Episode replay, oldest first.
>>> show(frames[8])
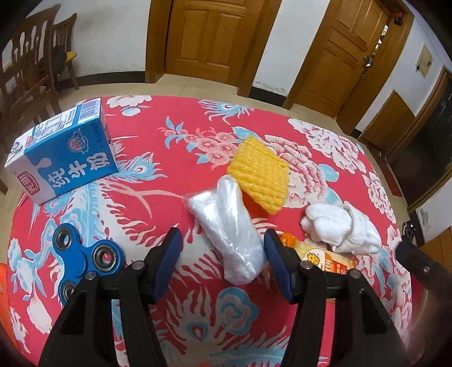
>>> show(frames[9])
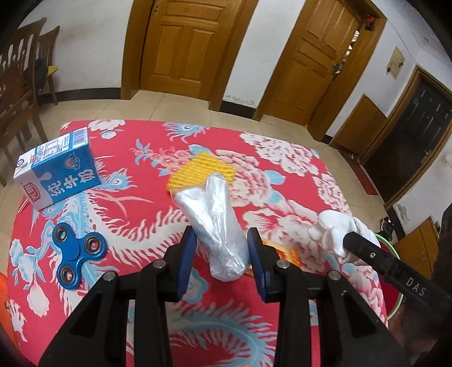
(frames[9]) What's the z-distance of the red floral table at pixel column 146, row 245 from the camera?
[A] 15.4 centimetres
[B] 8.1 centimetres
A

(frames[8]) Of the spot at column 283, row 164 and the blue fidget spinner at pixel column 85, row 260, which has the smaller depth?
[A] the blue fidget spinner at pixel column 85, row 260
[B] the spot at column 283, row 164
A

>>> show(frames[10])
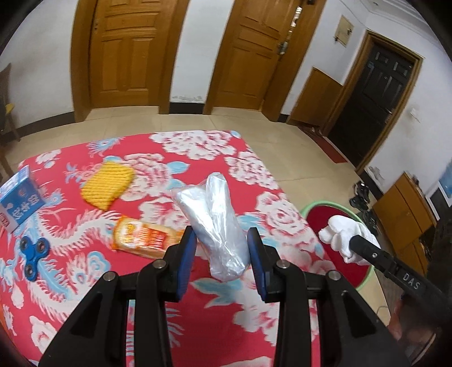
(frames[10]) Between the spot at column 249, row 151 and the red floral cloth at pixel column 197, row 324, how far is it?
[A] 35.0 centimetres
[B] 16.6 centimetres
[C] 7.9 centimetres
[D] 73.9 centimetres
A

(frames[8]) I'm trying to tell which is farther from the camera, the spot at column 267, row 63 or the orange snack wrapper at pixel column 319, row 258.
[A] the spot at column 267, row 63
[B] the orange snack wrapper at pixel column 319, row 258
A

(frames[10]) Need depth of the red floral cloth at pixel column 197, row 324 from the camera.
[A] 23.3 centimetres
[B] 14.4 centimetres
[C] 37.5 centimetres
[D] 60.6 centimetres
B

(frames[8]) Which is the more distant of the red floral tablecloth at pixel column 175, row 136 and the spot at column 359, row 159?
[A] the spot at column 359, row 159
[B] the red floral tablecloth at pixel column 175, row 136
A

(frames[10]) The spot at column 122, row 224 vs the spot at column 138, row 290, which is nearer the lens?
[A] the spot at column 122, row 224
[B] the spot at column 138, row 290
B

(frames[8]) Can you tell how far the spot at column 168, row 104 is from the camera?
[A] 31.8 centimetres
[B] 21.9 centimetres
B

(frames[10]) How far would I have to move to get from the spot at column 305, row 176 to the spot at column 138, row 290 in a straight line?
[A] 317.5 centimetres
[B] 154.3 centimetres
B

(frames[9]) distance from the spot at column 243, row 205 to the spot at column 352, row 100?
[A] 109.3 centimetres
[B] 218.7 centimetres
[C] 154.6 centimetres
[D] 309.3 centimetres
B

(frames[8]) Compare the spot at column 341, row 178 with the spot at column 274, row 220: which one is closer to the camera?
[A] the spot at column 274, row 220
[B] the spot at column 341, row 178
A

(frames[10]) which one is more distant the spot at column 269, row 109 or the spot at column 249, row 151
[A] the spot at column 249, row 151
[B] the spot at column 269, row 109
B

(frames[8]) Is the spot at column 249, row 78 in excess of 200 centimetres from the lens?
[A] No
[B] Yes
A

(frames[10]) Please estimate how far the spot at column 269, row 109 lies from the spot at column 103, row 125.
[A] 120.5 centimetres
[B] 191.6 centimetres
B

